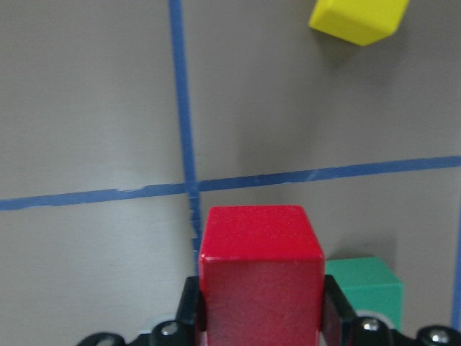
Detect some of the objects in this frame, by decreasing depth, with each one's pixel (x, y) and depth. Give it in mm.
green cube: [367, 284], 258 mm
yellow cube: [360, 22], 217 mm

